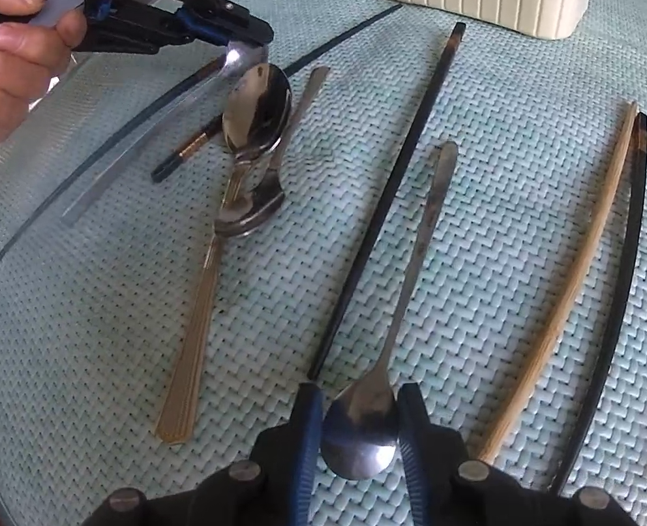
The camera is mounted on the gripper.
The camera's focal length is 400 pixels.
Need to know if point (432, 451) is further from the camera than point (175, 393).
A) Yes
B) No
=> B
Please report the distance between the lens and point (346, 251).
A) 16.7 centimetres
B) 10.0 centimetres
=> A
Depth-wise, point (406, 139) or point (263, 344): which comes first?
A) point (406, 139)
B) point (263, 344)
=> B
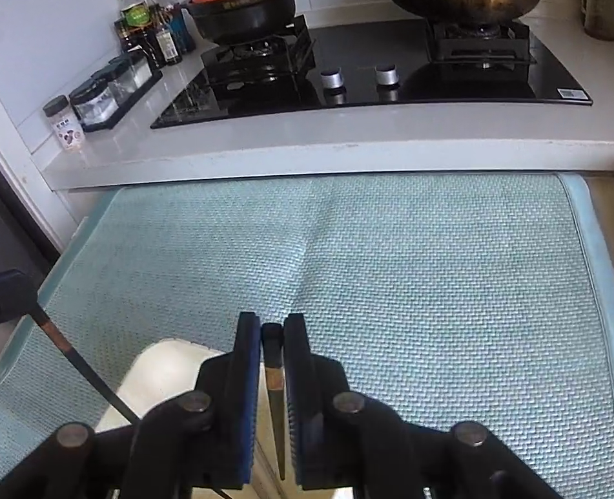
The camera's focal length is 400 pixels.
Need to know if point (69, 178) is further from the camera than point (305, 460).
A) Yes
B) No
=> A
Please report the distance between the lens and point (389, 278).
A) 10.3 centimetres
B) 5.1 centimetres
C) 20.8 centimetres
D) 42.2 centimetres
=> D
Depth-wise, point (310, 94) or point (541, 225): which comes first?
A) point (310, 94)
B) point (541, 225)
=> B
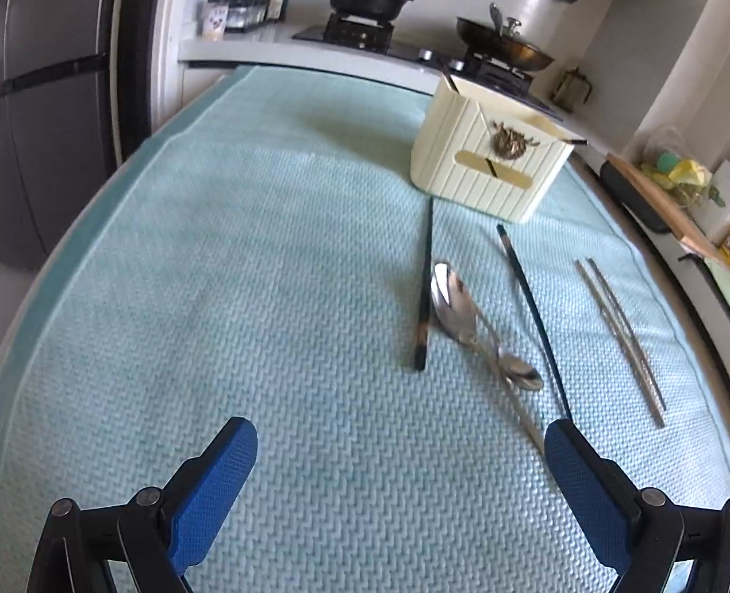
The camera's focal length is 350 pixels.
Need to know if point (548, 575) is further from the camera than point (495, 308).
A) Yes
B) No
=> B
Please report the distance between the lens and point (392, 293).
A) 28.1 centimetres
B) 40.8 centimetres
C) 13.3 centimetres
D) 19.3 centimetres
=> A
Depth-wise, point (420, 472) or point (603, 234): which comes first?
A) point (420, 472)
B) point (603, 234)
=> A
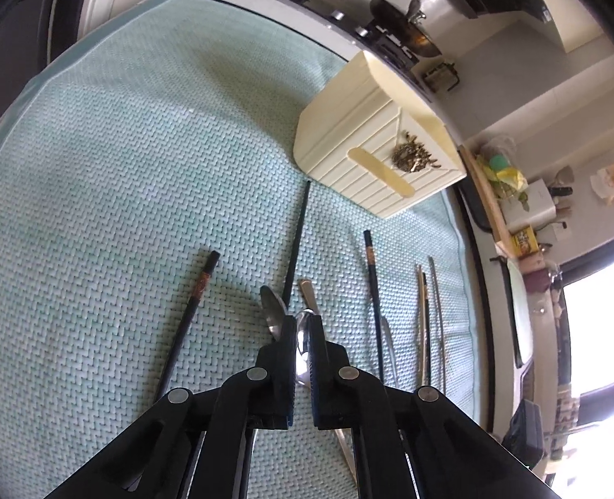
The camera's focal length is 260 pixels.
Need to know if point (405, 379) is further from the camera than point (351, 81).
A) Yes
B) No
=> A
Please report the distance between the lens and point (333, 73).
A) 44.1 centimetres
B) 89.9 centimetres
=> A
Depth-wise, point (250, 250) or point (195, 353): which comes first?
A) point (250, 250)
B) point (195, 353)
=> B
